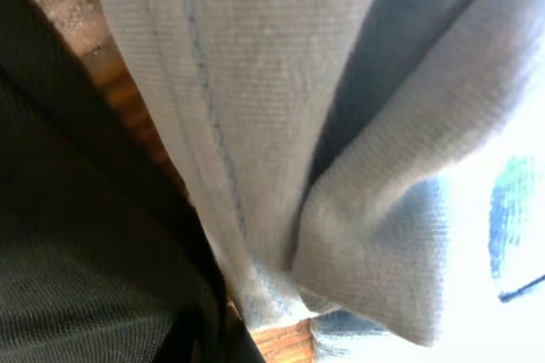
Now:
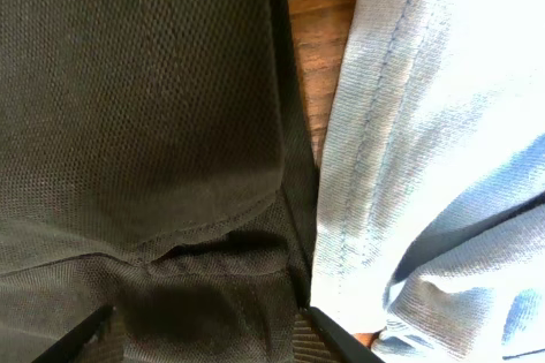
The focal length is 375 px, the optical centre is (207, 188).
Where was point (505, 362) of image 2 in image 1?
[505, 304]
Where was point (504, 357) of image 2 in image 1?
[501, 298]
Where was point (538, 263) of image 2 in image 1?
[521, 94]
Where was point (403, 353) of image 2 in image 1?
[354, 329]
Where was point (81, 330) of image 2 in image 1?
on the gripper
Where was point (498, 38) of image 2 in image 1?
out of view
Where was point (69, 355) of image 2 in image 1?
on the gripper
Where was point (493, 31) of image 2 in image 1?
out of view
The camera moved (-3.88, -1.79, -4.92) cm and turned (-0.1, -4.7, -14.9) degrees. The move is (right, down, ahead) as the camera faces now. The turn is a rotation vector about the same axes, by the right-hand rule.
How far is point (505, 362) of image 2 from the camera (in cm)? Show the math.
In image 1: (505, 304)
Lens distortion: small
Corrected for the turn = (505, 304) rotated by (0.1, 4.7, 14.9) degrees = (514, 393)
Parallax in y = 393 - 362 = 31 px
Pixels from centre = 393 - 188 = 205 px
Depth = (focal length * move down - pixels from centre * move ahead) / parallax = (375 * (-1.79) - 205 * (-4.92)) / 31 = (-671.25 - (-1008.6)) / 31 = 337.35 / 31 = 10.9 cm
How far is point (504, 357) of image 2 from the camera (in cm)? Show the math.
In image 1: (501, 298)
Lens distortion: small
Corrected for the turn = (501, 298) rotated by (0.1, 4.7, 14.9) degrees = (512, 386)
Parallax in y = 386 - 357 = 29 px
Pixels from centre = 386 - 188 = 198 px
Depth = (focal length * move down - pixels from centre * move ahead) / parallax = (375 * (-1.79) - 198 * (-4.92)) / 29 = (-671.25 - (-974.16)) / 29 = 302.91 / 29 = 10.4 cm
